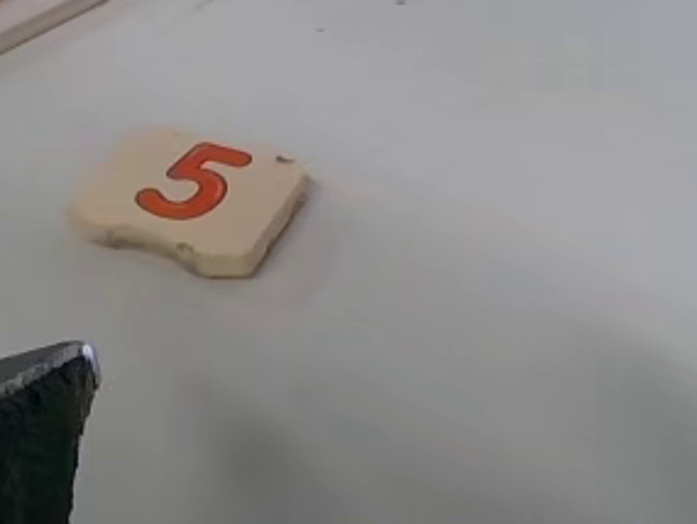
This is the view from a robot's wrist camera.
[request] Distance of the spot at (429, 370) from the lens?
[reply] 143 mm
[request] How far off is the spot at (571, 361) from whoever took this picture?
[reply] 144 mm
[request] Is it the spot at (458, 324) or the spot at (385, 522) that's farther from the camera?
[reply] The spot at (458, 324)
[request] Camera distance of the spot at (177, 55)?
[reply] 201 mm
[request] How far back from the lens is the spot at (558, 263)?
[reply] 159 mm
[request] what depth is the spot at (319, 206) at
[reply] 168 mm
